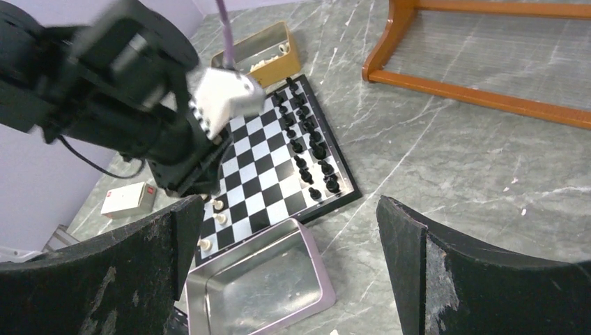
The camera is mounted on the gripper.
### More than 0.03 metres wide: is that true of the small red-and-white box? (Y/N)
Y

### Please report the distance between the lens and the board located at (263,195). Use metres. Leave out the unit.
0.486

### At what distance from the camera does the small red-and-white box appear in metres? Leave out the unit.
0.596

